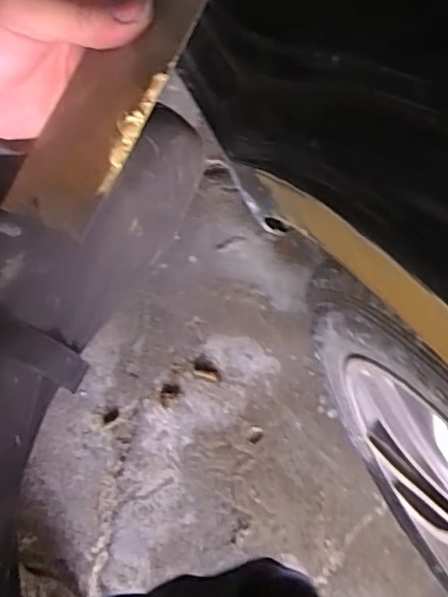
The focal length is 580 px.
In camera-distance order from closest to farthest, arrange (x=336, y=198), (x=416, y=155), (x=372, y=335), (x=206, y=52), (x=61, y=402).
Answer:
(x=416, y=155), (x=336, y=198), (x=372, y=335), (x=206, y=52), (x=61, y=402)

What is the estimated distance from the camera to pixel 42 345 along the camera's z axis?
1.704 feet

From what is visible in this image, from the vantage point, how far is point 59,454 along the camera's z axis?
0.827 m

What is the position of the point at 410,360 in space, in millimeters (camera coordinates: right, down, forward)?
(121, 40, 382)

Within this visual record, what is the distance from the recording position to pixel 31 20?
0.261 metres

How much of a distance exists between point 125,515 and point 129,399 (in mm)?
158

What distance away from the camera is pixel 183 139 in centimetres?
63.4

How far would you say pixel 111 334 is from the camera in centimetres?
85.6

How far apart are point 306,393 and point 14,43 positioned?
67.9 cm

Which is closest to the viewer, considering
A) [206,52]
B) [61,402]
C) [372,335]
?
[372,335]

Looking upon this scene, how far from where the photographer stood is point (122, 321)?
858 millimetres

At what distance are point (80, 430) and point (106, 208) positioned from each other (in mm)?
398

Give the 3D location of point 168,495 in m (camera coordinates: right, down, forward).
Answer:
(-0.077, 0.275, 0.832)

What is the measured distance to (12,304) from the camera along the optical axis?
0.515 meters

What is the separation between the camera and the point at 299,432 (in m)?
0.849

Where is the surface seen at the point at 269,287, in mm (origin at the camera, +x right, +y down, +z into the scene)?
(68, -17, 868)

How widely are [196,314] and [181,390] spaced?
113 millimetres

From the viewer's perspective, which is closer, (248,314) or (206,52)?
(206,52)

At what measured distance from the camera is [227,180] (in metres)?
0.897

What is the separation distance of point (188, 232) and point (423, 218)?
2.194 feet

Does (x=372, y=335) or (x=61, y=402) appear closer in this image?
(x=372, y=335)

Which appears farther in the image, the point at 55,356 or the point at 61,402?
the point at 61,402

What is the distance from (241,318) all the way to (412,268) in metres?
0.634
